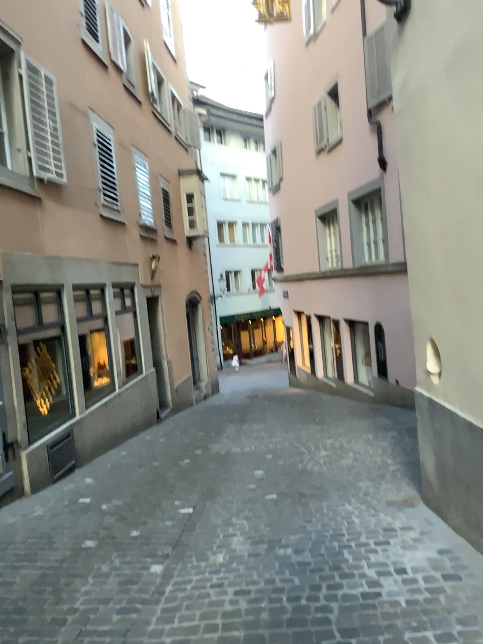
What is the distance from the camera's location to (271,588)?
296 cm

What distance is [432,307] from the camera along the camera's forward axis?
11.6 feet

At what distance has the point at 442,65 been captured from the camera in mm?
2936

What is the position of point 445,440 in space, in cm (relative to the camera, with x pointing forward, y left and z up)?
(348, -134, -82)

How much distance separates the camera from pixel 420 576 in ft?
9.56

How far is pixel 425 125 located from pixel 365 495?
116 inches

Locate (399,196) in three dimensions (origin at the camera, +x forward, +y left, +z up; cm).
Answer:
(393, -118, 88)

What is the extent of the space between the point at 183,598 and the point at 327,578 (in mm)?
813

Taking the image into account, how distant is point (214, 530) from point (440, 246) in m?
2.63

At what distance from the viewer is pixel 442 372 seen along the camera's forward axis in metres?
3.58

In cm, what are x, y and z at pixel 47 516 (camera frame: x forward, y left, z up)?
(469, 170, -177)

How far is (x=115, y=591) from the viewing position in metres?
3.13

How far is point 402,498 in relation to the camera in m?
4.34

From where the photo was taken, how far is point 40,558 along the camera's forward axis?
3.69 metres

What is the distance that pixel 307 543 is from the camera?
3574 millimetres
